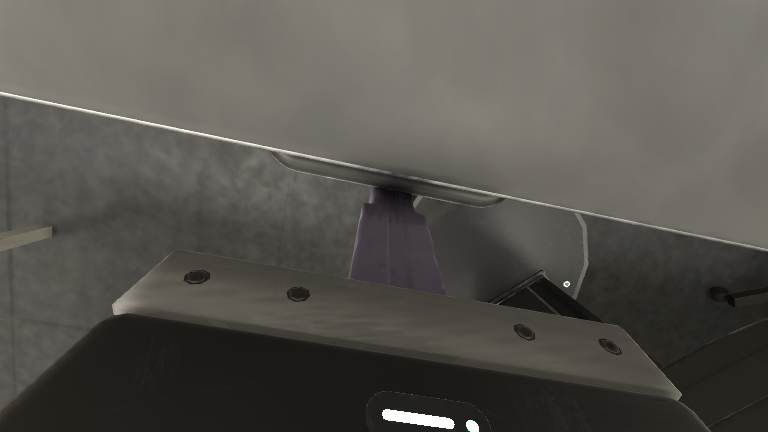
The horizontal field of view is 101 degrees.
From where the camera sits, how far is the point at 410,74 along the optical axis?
0.386 feet

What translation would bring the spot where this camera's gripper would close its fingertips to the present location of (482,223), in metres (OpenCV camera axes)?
(0.273, 0.029, 0.713)

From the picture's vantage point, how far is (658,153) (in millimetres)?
128

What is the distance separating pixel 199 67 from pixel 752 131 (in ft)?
0.702

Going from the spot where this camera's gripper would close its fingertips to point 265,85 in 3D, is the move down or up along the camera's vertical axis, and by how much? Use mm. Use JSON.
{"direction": "up", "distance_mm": 39}

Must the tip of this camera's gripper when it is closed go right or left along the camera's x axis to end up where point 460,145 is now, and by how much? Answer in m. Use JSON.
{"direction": "right", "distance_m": 0.027}

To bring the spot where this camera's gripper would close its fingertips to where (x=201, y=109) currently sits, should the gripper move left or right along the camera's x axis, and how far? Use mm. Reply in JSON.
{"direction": "left", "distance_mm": 69}

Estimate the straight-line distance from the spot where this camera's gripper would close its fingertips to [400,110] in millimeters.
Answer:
72

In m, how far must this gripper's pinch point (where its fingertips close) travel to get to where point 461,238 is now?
0.755

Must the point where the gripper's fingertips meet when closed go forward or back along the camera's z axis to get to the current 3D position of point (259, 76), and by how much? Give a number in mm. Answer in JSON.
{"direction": "back", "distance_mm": 70}

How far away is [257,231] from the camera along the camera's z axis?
113.0 centimetres

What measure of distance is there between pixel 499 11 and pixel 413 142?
5.5 centimetres

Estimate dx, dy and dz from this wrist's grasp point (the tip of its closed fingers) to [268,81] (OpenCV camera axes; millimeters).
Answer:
(-44, -40, -69)

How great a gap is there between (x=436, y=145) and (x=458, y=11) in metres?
0.047

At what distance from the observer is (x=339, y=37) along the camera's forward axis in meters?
0.114

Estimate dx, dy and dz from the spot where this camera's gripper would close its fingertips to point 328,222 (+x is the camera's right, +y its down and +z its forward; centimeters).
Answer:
(-19.9, 3.1, 94.9)

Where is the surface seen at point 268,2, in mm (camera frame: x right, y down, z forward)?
(-40, -74, 111)

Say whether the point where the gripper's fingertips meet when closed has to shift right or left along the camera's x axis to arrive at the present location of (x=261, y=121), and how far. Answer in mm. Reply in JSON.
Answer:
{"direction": "left", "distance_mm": 48}

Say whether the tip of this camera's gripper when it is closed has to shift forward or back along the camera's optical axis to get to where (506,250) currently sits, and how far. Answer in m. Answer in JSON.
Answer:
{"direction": "forward", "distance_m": 0.733}

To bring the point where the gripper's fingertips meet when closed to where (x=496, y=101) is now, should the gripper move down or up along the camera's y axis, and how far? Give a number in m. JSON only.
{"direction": "up", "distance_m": 0.035}
